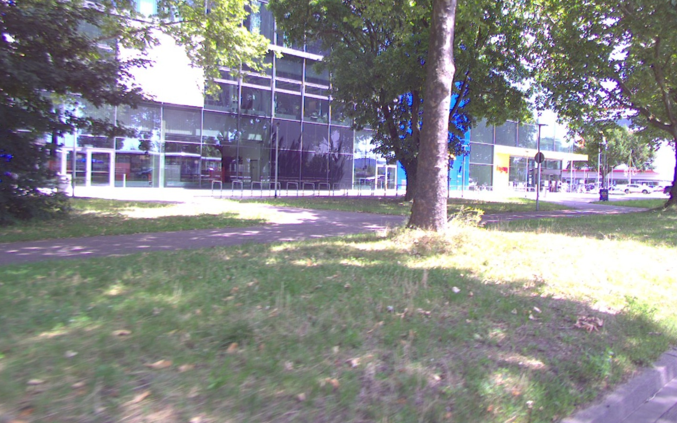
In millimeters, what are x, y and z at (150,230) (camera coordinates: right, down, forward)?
(-5009, 462, 12780)

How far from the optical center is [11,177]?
13944 millimetres

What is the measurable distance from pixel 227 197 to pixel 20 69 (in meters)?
13.1

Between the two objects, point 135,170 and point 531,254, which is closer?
point 531,254

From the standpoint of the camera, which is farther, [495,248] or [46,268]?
[495,248]

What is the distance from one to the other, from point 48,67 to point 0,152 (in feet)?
8.60

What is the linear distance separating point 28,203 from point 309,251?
1068cm

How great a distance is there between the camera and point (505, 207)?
970 inches

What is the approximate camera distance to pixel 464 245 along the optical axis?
26.4 ft

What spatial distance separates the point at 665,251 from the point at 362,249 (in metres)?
5.29

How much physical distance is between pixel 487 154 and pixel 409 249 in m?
73.7

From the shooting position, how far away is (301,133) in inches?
1437

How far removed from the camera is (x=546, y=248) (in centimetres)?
832

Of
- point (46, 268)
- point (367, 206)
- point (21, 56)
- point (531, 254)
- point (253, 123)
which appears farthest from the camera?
point (253, 123)

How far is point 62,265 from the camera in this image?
22.3ft

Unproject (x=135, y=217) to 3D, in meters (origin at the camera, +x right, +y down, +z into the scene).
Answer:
(-6.57, 0.18, 15.51)

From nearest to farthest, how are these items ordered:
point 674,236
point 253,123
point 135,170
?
point 674,236 < point 253,123 < point 135,170

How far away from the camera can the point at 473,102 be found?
31.0 metres

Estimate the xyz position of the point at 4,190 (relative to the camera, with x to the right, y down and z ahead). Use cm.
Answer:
(-913, -57, 1316)

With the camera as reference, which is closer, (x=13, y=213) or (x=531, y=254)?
(x=531, y=254)

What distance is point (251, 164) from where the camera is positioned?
45430 mm

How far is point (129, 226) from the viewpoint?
1357 centimetres

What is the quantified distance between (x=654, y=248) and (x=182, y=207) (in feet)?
52.5
